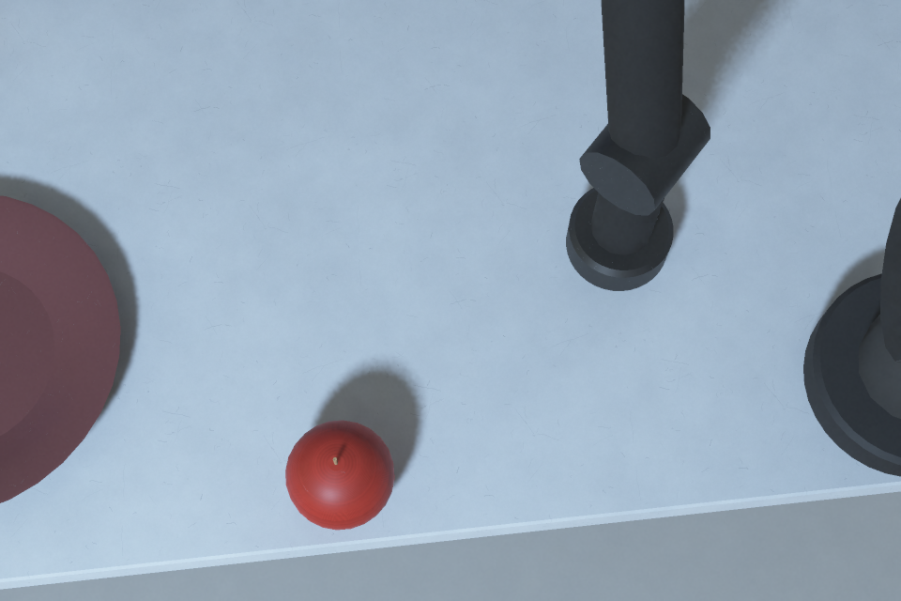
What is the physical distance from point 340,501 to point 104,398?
19.1 cm

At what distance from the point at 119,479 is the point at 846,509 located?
1126 mm

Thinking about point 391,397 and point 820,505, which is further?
point 820,505

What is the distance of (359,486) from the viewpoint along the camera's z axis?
87.4 centimetres

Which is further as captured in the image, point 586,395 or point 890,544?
point 890,544

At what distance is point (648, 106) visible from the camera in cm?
77.2

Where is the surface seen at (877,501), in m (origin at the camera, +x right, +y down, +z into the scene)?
(0.560, 0.264, 1.771)

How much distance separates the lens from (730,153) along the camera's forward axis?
102.6cm

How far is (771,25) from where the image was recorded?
41.94 inches

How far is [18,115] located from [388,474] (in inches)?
16.36

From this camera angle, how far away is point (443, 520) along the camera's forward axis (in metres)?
0.93

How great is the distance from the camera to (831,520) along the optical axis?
176.2cm

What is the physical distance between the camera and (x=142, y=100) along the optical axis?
1042 mm

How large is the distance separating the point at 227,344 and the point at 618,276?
285 mm

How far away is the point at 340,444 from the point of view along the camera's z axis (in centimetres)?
88.0

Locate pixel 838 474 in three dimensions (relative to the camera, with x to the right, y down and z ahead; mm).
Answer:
(271, 121, 940)

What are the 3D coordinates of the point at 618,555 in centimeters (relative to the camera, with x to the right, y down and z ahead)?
(21.8, 33.0, 174.6)

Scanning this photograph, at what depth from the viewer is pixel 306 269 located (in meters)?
0.99

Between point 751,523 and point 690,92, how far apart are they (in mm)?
872

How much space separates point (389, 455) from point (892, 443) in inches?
13.38
